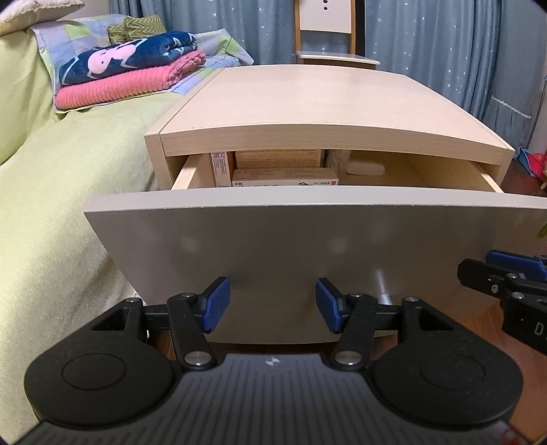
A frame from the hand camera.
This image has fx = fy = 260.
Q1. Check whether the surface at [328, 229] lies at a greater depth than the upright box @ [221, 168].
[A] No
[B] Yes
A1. A

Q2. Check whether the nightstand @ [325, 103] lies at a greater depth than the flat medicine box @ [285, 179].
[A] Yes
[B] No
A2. B

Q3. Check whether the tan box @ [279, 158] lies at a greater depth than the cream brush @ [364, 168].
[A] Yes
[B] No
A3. B

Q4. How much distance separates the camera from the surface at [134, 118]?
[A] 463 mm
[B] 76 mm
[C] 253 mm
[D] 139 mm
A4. A

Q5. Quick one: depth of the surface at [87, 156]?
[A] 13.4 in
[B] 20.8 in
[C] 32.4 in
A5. A

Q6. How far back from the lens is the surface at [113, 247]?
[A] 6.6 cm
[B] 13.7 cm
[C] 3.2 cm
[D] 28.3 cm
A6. B

